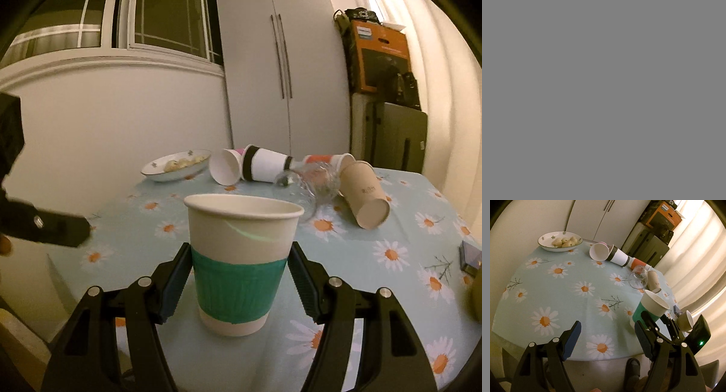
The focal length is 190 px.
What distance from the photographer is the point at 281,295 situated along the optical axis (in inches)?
5.86

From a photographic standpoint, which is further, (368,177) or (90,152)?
(90,152)

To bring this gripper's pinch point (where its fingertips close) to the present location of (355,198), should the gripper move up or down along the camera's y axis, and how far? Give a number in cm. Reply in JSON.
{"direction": "up", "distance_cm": 3.8}

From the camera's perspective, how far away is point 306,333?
0.366 feet

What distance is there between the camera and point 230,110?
1478mm

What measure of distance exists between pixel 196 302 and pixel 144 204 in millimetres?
265

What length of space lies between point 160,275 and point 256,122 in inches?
61.07

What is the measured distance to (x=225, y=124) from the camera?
152.0 cm

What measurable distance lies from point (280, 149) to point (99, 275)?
1522 millimetres

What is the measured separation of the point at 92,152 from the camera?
0.513 metres

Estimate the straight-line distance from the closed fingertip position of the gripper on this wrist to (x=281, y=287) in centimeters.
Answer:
6.7

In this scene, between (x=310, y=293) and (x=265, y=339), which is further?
(x=265, y=339)

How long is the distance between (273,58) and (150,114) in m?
1.065

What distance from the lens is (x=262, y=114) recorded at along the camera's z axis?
4.613 ft

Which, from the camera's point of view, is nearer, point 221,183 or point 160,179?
point 221,183

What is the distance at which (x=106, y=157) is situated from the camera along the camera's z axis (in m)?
0.581

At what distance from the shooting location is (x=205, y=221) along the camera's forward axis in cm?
8.7

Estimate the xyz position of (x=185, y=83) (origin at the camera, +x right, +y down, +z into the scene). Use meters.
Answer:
(-0.330, -0.725, 0.951)

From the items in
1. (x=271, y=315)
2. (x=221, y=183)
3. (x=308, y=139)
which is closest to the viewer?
(x=271, y=315)

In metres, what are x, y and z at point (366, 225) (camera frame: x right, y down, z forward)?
(0.171, 0.034, 0.204)

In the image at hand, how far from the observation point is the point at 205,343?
0.371 ft

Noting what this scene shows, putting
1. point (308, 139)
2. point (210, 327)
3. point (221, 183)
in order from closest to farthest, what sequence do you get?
point (210, 327)
point (221, 183)
point (308, 139)

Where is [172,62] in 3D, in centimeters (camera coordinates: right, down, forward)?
(-37.8, -78.5, 78.5)

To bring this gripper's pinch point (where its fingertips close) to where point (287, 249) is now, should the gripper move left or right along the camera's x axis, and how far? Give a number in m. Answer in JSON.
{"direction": "right", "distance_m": 0.026}

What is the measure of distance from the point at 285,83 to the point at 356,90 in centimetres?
55.9

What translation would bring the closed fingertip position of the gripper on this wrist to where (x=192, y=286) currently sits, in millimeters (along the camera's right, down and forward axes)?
(-47, 50, 40)

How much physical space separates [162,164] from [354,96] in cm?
137.4
